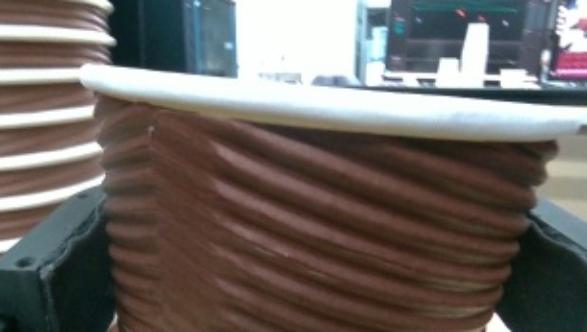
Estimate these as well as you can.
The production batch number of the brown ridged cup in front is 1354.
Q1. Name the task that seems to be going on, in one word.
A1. Grasping

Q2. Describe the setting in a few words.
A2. Indoors, with screens in the background

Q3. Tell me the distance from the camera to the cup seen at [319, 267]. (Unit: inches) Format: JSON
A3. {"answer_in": 2.2}

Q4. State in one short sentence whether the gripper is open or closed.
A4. The gripper is closed around a brown ridged cup.

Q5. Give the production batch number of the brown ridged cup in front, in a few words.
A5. Batch number 1354

